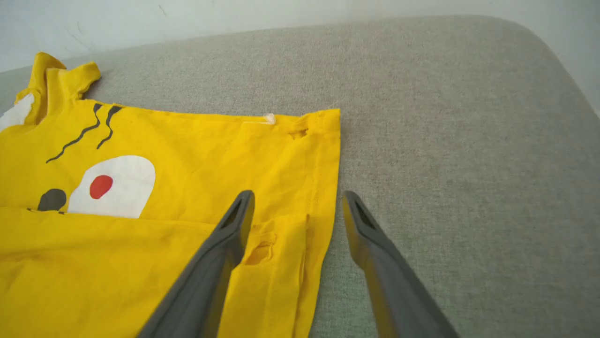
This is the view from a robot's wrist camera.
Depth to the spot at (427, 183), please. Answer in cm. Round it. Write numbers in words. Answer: Sixteen centimetres.
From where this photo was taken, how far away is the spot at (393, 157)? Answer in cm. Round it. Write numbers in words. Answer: Seventeen centimetres.
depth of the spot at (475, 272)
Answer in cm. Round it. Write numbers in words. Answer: Thirteen centimetres.
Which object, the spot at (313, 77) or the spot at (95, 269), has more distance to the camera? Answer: The spot at (313, 77).
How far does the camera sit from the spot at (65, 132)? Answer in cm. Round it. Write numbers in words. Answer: Twenty-four centimetres.
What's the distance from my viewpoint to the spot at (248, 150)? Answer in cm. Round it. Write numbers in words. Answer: Nineteen centimetres.
